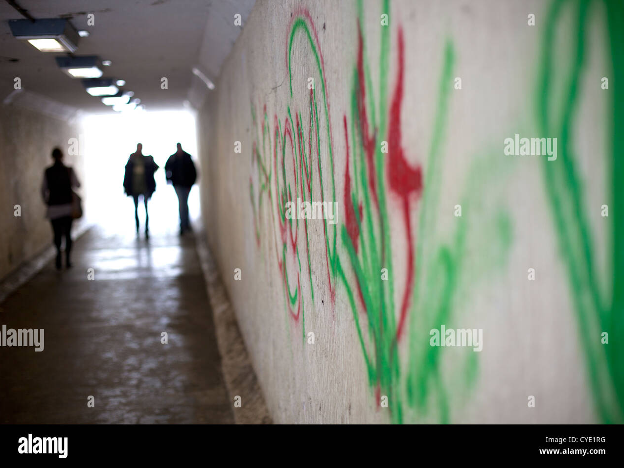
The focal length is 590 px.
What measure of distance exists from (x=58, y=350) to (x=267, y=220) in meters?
3.31

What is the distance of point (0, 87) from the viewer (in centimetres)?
893

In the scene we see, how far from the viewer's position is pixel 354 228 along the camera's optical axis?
6.91ft

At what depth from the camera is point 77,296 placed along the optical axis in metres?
8.30

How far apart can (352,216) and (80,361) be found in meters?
4.63

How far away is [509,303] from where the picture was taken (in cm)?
139

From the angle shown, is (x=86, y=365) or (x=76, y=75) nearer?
(x=86, y=365)

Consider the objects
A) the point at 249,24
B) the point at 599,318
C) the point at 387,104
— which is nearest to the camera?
the point at 599,318

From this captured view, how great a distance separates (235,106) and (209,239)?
625 centimetres

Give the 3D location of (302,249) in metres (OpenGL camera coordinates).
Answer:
(-0.05, -0.08, -3.05)

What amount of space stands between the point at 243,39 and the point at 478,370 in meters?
4.03

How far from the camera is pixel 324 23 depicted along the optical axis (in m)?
2.31

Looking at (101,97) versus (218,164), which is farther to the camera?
(101,97)

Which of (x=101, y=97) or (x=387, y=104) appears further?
(x=101, y=97)

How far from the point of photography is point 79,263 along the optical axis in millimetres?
10732

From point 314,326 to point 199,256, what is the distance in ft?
27.7

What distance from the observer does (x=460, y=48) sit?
1403 mm

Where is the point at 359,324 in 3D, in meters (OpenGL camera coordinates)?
(0.17, -0.32, -2.10)

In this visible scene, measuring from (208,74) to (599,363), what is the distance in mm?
7779

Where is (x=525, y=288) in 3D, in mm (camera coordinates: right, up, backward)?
(496, -127, -1373)

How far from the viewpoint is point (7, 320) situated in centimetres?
710

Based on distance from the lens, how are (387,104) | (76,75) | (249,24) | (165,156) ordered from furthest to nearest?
(165,156), (76,75), (249,24), (387,104)

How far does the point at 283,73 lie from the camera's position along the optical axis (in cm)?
327
